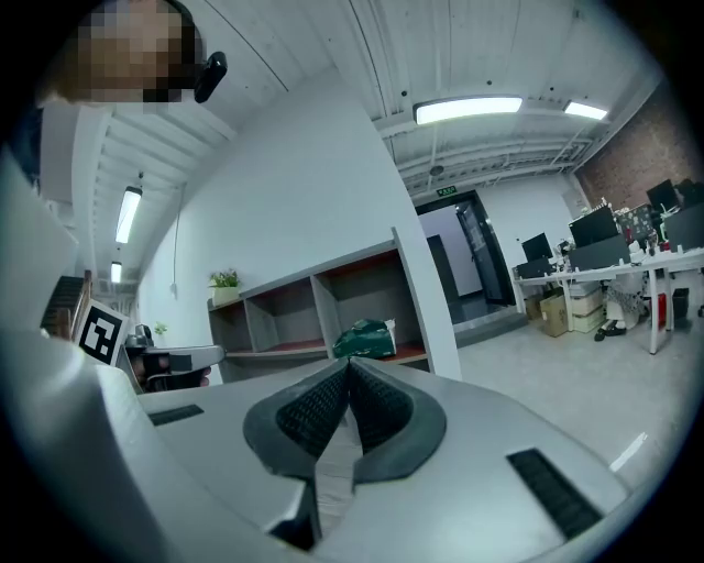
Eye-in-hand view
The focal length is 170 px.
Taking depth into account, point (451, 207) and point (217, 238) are 173.2 inches apart.
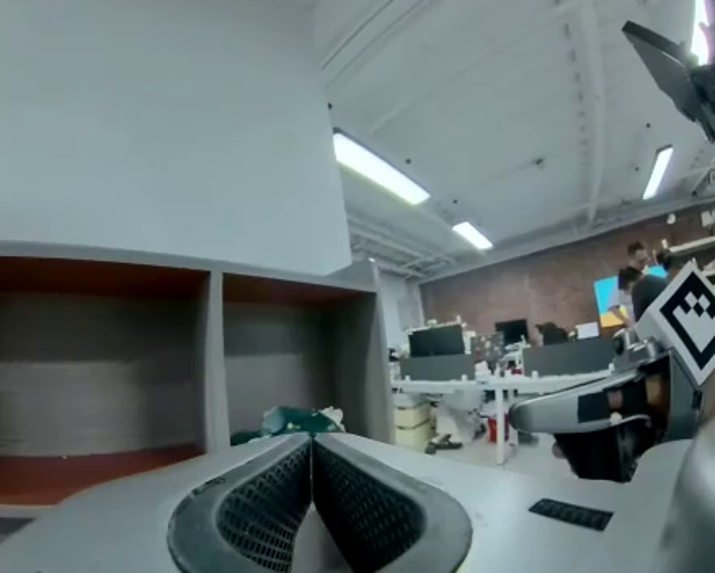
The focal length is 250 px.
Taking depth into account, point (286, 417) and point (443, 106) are 90.2 inches apart.
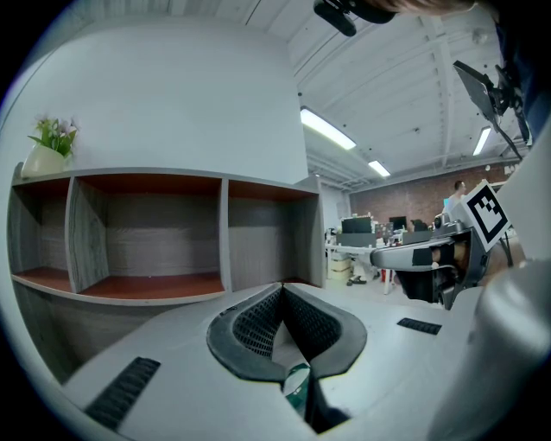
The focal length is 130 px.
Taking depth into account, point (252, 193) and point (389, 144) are 132.3 inches apart.
